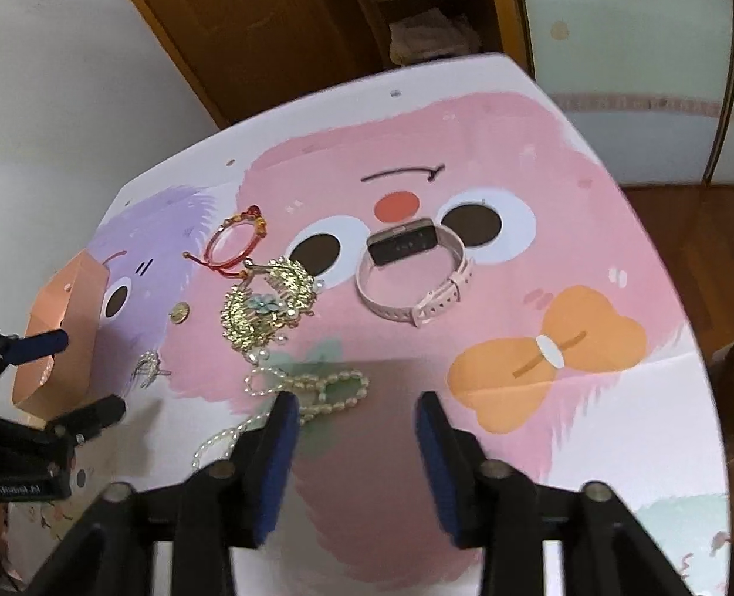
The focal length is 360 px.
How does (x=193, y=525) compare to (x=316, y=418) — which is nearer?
(x=193, y=525)

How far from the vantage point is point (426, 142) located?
295mm

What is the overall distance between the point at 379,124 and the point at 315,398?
27.5cm

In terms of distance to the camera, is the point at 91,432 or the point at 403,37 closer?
the point at 91,432

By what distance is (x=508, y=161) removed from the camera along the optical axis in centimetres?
25.2

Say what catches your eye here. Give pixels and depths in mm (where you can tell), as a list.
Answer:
- pink smartwatch [413, 270]: 223 mm
- open peach-pink box [63, 321]
- pearl necklace [308, 385]

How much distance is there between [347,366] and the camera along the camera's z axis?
200 millimetres

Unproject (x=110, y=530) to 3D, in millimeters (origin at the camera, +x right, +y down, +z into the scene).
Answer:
(-52, 47, 47)

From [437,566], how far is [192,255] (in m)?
0.318

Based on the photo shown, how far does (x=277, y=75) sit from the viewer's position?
4.418 feet

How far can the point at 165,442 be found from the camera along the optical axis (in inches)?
8.17

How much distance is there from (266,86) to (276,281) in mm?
1541

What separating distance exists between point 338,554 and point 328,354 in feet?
0.372

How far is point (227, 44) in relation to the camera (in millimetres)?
1185

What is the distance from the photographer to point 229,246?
299 millimetres

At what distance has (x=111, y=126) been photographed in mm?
922

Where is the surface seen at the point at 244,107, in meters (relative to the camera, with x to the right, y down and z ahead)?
(-0.581, -0.921, 1.483)

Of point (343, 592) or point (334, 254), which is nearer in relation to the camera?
point (343, 592)
